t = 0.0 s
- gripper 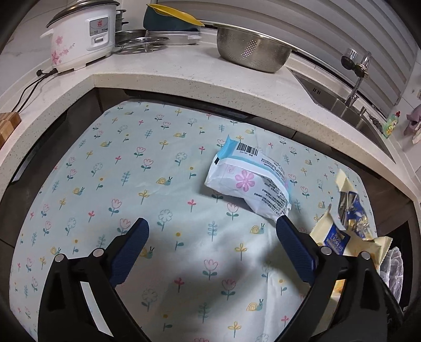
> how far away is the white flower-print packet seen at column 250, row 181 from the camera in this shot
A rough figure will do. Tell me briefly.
Close to 179mm.
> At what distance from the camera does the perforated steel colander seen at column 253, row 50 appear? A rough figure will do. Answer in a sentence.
The camera is 340mm from the perforated steel colander seen at column 253, row 50.
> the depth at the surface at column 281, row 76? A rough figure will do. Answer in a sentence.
The depth is 432mm.
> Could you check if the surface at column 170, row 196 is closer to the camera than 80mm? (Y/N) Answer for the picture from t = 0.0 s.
N
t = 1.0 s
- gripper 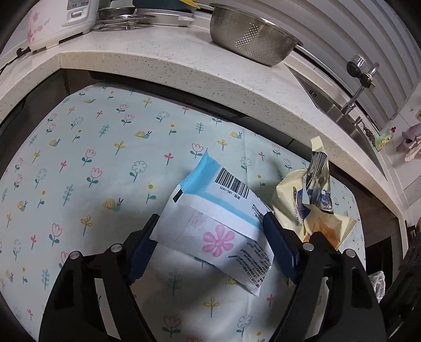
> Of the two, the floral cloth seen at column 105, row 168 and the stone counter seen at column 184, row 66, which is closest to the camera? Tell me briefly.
The floral cloth, it seems.
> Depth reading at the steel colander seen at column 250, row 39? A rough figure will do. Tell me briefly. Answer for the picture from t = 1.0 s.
Looks like 271mm.
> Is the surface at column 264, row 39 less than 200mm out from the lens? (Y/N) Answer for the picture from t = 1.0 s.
N
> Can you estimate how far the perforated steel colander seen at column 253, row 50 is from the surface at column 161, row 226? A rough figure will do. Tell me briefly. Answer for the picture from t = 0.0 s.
~458mm
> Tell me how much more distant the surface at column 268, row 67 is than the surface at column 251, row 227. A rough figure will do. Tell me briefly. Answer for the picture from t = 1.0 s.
by 232mm
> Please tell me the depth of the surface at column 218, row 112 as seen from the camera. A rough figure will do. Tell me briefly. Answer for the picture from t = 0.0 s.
About 320mm.
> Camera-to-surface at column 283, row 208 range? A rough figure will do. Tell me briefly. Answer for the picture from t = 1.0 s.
Somewhere near 137mm.
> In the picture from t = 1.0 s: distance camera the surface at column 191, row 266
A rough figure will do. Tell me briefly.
Somewhere near 125mm.
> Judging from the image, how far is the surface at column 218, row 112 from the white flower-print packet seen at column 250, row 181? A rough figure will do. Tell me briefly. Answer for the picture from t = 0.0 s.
Around 197mm.
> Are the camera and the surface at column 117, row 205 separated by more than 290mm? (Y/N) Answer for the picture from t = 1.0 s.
N
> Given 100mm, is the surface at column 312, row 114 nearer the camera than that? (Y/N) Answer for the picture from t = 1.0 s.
N
